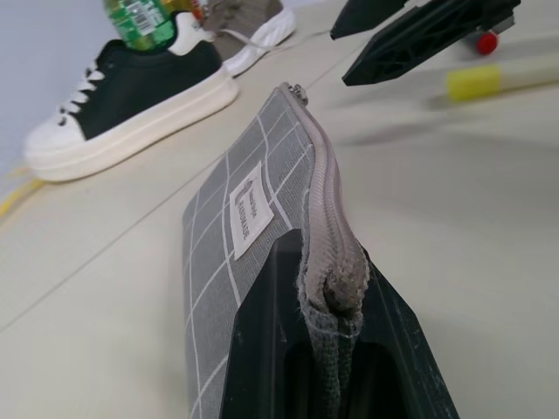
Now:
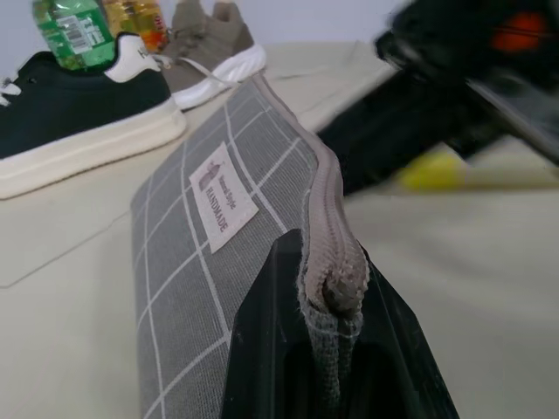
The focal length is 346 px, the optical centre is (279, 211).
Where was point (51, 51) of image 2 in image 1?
[121, 38]
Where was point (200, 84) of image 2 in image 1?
[241, 52]
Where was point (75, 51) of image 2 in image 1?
[142, 33]
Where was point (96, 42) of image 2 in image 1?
[158, 22]
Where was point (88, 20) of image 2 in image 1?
[150, 3]
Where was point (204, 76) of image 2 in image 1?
[244, 44]
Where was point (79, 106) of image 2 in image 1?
[151, 81]
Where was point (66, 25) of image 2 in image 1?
[134, 11]
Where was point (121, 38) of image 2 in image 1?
[177, 16]
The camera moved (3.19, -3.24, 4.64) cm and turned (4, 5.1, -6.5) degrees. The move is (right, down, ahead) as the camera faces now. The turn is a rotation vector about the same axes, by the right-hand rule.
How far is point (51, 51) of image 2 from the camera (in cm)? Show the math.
Same point in image 1: (121, 38)
Lens distortion: small
Corrected for the turn = (121, 38) rotated by (-4, -5.1, 6.5) degrees = (108, 42)
Parallax in x = 108 - 51 = 57 px
Pixels from centre = 108 - 279 = -171 px
Depth = (focal length · move right - pixels from centre · move ahead) / parallax = (346 · 3.19 - (-171) · 4.64) / 57 = (1103.74 - (-793.44)) / 57 = 1897.18 / 57 = 33.3 cm
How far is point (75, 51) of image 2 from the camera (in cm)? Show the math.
Same point in image 1: (142, 33)
Lens distortion: small
Corrected for the turn = (142, 33) rotated by (-4, -5.1, 6.5) degrees = (131, 41)
Parallax in x = 131 - 75 = 56 px
Pixels from centre = 131 - 279 = -148 px
Depth = (focal length · move right - pixels from centre · move ahead) / parallax = (346 · 3.19 - (-148) · 4.64) / 56 = (1103.74 - (-686.72)) / 56 = 1790.46 / 56 = 32.0 cm
